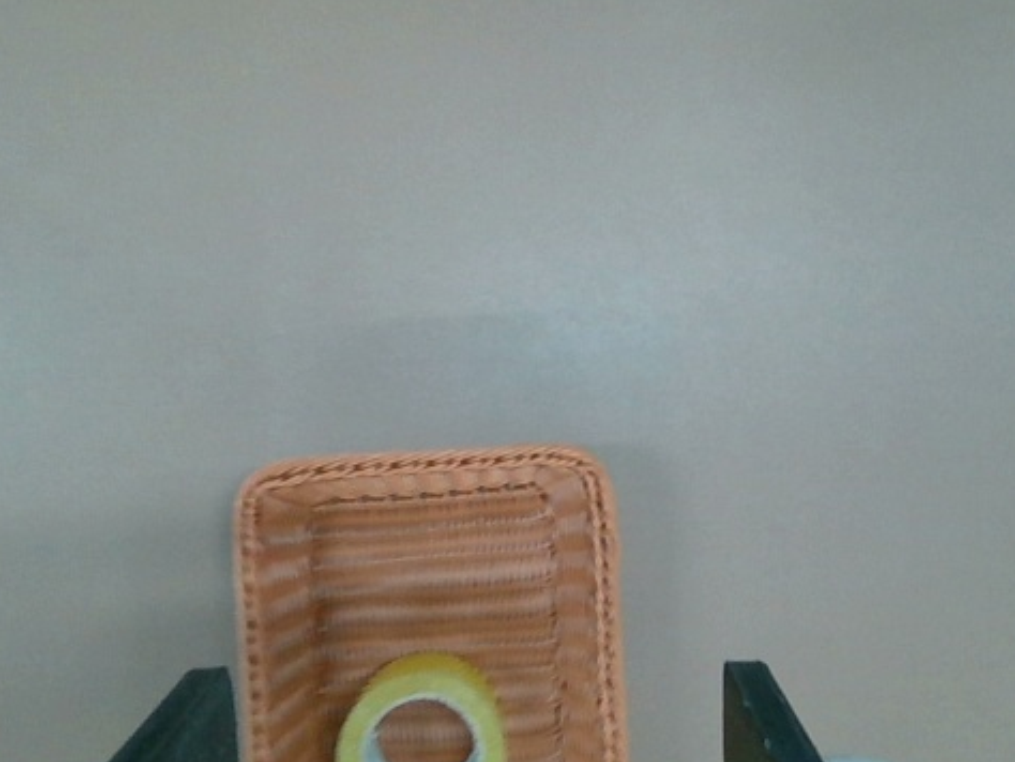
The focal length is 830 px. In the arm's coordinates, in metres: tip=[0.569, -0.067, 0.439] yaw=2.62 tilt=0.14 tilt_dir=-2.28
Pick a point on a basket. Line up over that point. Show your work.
Basket: at (478, 555)
Spot straight below the gripper: (498, 479)
Error right in the picture ≈ -0.014 m
Error up in the picture ≈ -0.054 m
Picture right, in the arm's axes = (cos(yaw), sin(yaw)) = (cos(2.62), sin(2.62)) = (-0.867, 0.498)
Picture up, in the arm's axes = (-sin(yaw), cos(yaw)) = (-0.498, -0.867)
Move = error right × picture right + error up × picture up = -0.014 × (-0.867, 0.498) + (-0.054) × (-0.498, -0.867) = (0.039, 0.040) m
Target = tip + move = (0.569, -0.067) + (0.039, 0.040) = (0.608, -0.027) m
Distance to move = √(0.039² + 0.040²) = 0.056 m
Already lined up (within 0.02 m)? 0.056 ≥ 0.02, so no
